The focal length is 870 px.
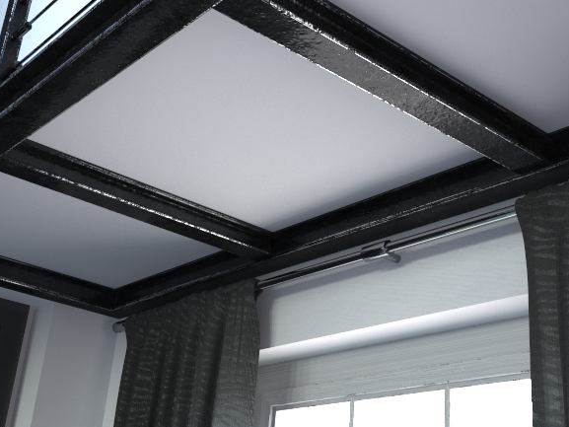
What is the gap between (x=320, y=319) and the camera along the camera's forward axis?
2285 millimetres

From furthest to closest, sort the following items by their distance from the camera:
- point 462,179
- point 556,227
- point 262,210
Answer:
1. point 262,210
2. point 462,179
3. point 556,227

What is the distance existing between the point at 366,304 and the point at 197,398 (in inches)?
22.0

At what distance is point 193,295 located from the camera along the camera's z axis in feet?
8.56

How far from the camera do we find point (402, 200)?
6.89 feet

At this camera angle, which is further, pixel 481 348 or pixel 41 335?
pixel 41 335

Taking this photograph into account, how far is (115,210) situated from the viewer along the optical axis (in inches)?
86.4

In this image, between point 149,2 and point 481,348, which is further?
point 481,348

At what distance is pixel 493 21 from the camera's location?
144 cm

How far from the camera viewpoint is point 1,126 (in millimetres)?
1785

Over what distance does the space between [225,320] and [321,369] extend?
302 millimetres

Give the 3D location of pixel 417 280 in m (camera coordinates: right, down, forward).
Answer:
(0.31, 0.16, 2.05)

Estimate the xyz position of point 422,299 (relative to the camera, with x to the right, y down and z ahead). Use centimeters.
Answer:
(32, 20, 202)

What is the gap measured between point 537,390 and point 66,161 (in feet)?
3.85

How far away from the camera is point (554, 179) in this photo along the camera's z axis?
70.9 inches

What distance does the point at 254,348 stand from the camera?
235 cm

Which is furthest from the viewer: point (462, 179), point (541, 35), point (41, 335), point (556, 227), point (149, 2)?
point (41, 335)

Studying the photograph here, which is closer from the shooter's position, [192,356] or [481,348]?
[481,348]

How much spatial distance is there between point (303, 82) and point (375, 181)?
466 millimetres

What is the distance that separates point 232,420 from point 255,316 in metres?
0.28

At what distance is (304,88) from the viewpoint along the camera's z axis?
1.69 meters

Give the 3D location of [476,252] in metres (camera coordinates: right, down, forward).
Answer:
(0.43, 0.09, 1.94)

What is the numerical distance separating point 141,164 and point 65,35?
530 mm
